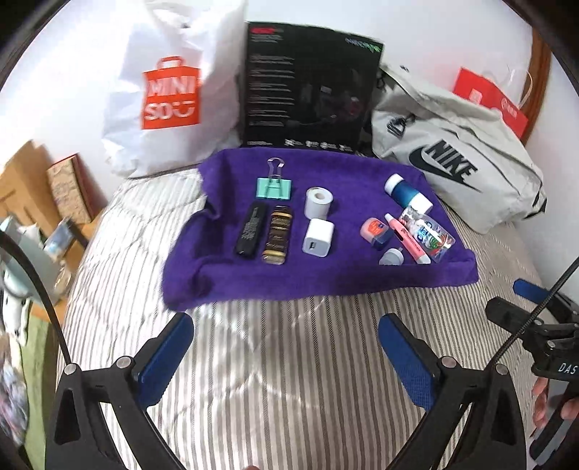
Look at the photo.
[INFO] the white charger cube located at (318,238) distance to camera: 220 millimetres
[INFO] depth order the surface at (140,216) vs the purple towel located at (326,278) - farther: the surface at (140,216)
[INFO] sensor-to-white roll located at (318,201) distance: 247 millimetres
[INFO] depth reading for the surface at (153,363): 66 millimetres
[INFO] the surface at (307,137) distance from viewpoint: 348 millimetres
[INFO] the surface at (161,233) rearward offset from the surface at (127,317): 66 millimetres
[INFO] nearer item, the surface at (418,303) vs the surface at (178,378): the surface at (178,378)
